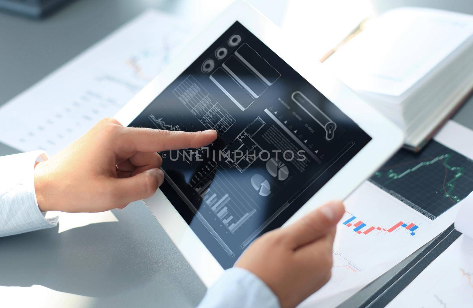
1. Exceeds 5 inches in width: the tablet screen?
yep
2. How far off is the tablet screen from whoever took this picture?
20.0 inches, roughly.
